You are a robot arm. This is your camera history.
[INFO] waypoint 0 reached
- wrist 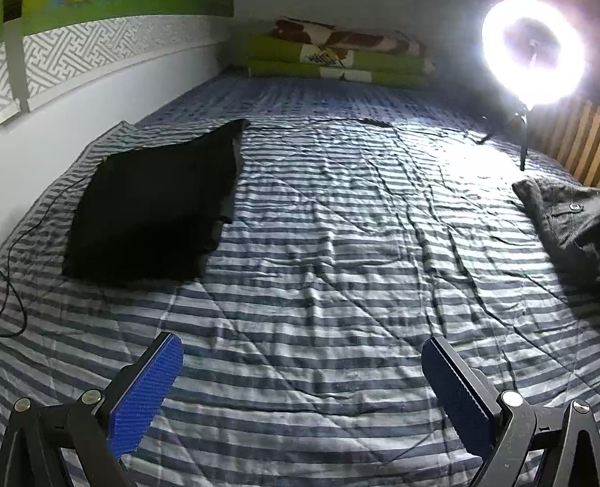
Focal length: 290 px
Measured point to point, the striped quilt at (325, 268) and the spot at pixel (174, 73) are 104 cm apart.
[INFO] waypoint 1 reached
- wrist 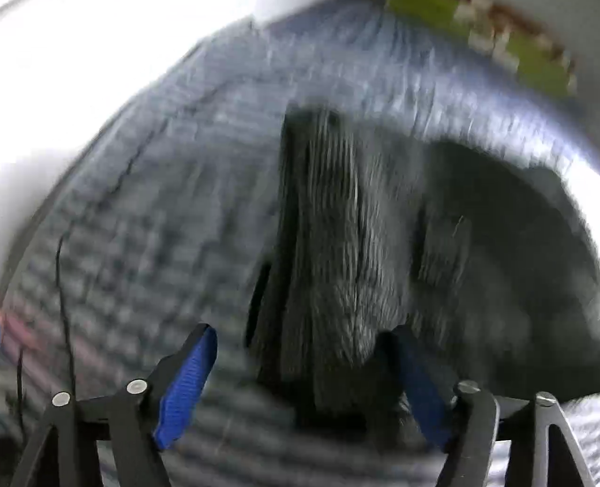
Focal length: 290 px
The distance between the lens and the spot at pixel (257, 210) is 31 cm.
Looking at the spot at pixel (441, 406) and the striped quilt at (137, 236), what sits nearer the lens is the spot at pixel (441, 406).
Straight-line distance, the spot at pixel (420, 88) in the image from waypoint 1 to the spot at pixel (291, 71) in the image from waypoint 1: 29 cm.
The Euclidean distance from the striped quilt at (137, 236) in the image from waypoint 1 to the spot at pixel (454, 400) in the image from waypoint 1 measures 31 cm.
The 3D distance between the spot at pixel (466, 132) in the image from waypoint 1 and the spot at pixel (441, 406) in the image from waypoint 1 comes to 56 cm.
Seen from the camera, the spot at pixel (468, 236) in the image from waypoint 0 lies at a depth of 36 cm.
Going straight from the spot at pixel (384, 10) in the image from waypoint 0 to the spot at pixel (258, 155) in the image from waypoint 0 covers 148 cm.
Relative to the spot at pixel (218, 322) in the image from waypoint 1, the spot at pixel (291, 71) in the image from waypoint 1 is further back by 23 cm.
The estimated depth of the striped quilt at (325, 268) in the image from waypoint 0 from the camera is 32 cm.
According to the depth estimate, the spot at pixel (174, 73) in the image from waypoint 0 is 91 cm from the camera.
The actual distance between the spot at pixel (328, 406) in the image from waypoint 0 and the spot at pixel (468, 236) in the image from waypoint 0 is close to 30 cm.
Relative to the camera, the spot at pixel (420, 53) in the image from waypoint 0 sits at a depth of 107 cm.
